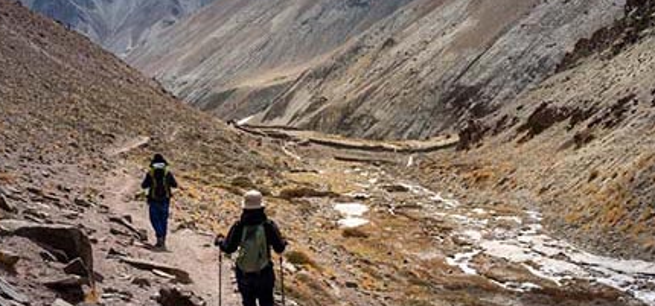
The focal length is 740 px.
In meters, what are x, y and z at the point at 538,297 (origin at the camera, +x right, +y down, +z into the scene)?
(6.19, 4.26, 22.02)

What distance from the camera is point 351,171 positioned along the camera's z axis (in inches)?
2272

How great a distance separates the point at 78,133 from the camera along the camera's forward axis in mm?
38565

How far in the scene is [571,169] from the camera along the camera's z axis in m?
36.4

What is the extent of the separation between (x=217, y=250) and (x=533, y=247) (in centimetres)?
1475

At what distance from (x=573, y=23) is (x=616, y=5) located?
15.3ft

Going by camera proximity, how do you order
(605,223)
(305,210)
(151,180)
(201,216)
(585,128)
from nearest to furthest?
(151,180) < (201,216) < (605,223) < (305,210) < (585,128)

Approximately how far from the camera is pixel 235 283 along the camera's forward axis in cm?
1460

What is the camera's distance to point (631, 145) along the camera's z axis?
112 feet

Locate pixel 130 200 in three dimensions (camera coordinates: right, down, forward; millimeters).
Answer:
(-6437, 1542, 23723)

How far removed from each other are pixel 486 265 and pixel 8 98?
26192 mm

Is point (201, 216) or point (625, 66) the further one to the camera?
point (625, 66)

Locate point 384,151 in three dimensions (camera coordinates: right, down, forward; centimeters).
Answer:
(541, -15, 7036)

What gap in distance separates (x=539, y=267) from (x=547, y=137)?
21066mm

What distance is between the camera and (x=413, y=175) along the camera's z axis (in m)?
54.2

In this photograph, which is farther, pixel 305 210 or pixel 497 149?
pixel 497 149

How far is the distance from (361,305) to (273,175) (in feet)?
91.7

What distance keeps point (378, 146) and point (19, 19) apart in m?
34.7

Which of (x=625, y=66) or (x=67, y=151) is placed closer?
(x=67, y=151)

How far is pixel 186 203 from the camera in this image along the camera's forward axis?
26.7 meters

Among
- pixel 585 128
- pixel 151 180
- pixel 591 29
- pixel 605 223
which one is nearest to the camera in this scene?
pixel 151 180

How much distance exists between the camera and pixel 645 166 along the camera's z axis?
30403mm

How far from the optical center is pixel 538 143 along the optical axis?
45253 mm
